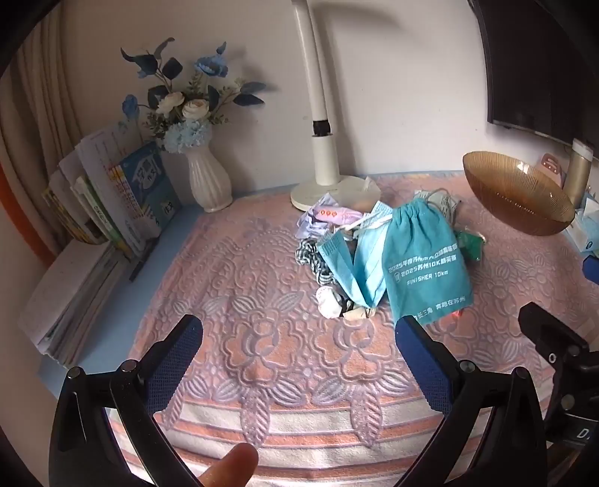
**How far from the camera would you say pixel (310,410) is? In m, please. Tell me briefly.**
It's about 0.168 m away.

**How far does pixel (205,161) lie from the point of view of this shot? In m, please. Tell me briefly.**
The depth is 0.436 m.

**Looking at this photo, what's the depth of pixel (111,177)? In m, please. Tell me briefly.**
I'd estimate 0.352 m.

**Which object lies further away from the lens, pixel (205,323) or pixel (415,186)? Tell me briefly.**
That's pixel (415,186).

